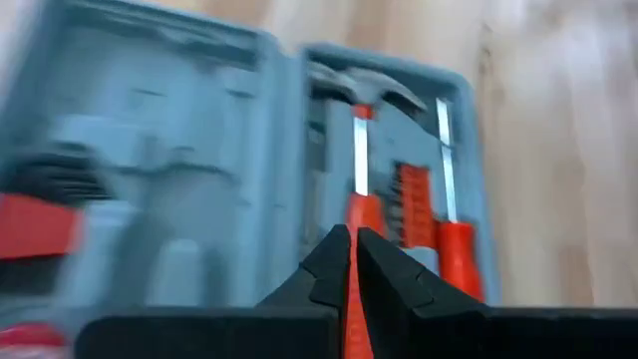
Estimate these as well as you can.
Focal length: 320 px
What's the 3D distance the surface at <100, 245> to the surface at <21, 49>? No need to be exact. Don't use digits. Four inches
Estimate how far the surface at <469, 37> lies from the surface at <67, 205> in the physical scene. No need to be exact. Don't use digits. Twelve inches
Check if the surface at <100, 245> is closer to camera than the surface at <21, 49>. Yes
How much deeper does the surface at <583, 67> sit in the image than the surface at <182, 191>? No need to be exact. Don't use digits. Five inches
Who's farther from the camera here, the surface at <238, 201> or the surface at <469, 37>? The surface at <469, 37>
